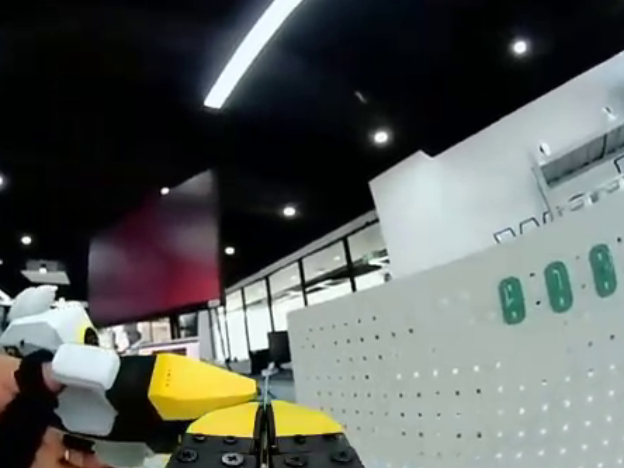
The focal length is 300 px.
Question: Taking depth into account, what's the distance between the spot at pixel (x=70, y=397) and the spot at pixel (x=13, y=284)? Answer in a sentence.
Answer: The vector from the spot at pixel (x=70, y=397) to the spot at pixel (x=13, y=284) has a length of 676 centimetres.

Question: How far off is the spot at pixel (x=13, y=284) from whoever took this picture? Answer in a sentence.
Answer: The spot at pixel (x=13, y=284) lies at roughly 356 centimetres from the camera.

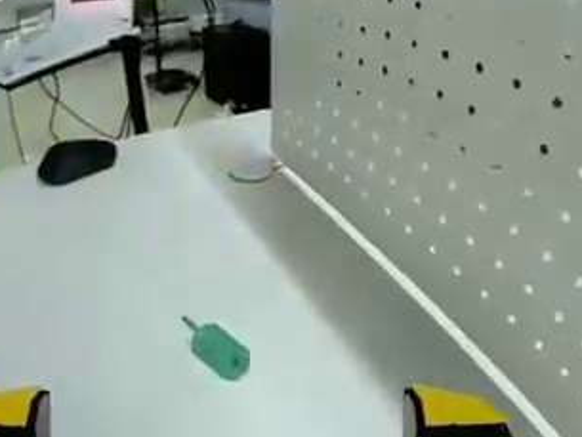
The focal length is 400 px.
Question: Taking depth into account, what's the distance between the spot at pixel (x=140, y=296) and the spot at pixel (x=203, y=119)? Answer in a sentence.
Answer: The vector from the spot at pixel (x=140, y=296) to the spot at pixel (x=203, y=119) has a length of 237 centimetres.

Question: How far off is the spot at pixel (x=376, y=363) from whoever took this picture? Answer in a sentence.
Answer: The spot at pixel (x=376, y=363) lies at roughly 25 centimetres from the camera.

